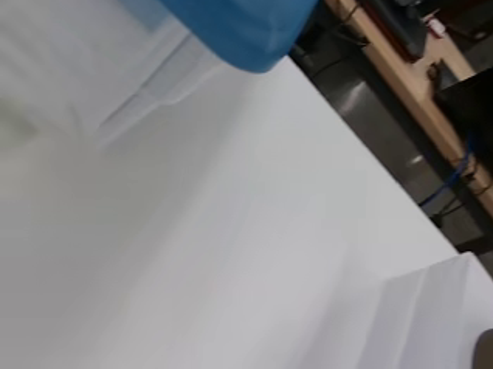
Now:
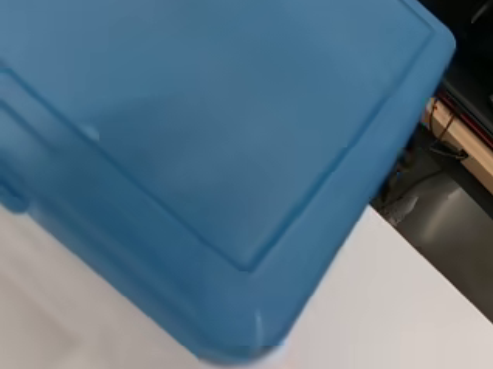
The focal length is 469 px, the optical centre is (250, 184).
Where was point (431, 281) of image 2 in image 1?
[337, 127]
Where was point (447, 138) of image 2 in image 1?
[351, 23]
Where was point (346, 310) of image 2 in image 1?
[265, 138]
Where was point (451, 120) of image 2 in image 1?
[356, 6]
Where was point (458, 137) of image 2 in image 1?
[361, 23]
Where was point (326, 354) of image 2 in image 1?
[247, 169]
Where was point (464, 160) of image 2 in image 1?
[364, 47]
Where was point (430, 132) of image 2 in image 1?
[336, 15]
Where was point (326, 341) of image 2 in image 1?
[247, 159]
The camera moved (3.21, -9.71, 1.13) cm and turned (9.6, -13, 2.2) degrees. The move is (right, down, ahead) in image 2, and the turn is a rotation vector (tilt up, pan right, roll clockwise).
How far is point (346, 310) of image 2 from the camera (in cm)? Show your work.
Same point in image 1: (265, 138)
Lens distortion: small
With the camera's turn undone = (265, 138) rotated by (-9.6, 13, -2.2) degrees = (374, 214)
Parallax in y = 214 - 310 = -96 px
Pixels from centre = 214 - 184 = 30 px
Depth = (focal length × move down - pixels from centre × move ahead) / parallax = (469 × (-9.71) - 30 × 1.13) / (-96) = (-4553.99 - 33.9) / (-96) = -4587.89 / (-96) = 47.8 cm
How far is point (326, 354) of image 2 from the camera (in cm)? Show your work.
Same point in image 1: (247, 169)
Lens distortion: small
With the camera's turn undone = (247, 169) rotated by (-9.6, 13, -2.2) degrees = (357, 247)
Parallax in y = 247 - 354 = -107 px
Pixels from centre = 247 - 184 = 63 px
Depth = (focal length × move down - pixels from centre × move ahead) / parallax = (469 × (-9.71) - 63 × 1.13) / (-107) = (-4553.99 - 71.19) / (-107) = -4625.18 / (-107) = 43.2 cm
